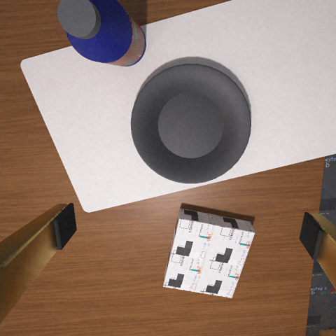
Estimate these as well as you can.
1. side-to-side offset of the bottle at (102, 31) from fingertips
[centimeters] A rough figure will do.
From here, 8 cm left.
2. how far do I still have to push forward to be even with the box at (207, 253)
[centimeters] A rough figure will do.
Around 26 cm forward.
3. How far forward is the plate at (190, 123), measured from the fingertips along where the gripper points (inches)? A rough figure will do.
Around 11 in forward.
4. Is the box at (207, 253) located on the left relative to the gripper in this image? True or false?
False.
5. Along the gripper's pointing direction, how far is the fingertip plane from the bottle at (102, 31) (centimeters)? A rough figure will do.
About 15 cm along the axis.
